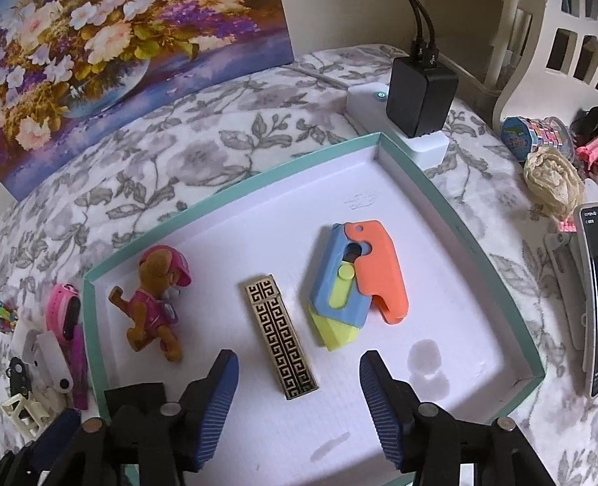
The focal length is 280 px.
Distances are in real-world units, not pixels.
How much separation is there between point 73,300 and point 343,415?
26.6 centimetres

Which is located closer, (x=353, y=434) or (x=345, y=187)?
(x=353, y=434)

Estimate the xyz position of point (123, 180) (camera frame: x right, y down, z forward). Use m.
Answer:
(-0.207, -0.082, 0.281)

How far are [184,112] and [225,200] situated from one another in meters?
0.215

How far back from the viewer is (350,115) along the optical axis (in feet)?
0.922

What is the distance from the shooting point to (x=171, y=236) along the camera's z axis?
0.215 m

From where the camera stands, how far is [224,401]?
0.283 feet

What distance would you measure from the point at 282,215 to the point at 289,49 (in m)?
0.295

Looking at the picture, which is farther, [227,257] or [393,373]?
[227,257]

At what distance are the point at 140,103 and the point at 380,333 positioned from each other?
44.1 cm

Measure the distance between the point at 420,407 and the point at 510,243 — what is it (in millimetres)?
203

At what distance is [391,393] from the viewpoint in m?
0.074

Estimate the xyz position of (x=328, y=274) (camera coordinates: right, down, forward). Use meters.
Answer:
(0.019, 0.020, 0.176)

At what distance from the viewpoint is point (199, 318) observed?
0.191 meters

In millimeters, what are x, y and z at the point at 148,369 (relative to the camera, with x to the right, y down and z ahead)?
(-117, 93, 175)

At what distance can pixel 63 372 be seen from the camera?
0.151 m

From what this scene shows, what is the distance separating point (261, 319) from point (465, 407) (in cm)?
15.3

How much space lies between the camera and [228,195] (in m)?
0.212

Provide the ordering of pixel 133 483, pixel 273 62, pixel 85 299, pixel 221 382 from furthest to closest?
1. pixel 273 62
2. pixel 85 299
3. pixel 133 483
4. pixel 221 382

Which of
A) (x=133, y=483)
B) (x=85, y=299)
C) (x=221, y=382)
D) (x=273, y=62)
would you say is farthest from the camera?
(x=273, y=62)

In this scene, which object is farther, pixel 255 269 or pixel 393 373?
pixel 255 269

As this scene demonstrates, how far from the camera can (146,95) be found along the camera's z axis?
0.335 meters

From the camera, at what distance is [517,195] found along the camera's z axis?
21.6 centimetres
